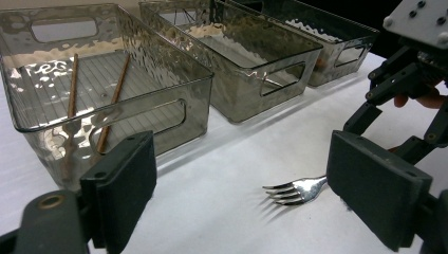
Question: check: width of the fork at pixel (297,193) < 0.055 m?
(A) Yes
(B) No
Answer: (A) Yes

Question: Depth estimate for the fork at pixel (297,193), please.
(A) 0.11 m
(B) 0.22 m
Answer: (B) 0.22 m

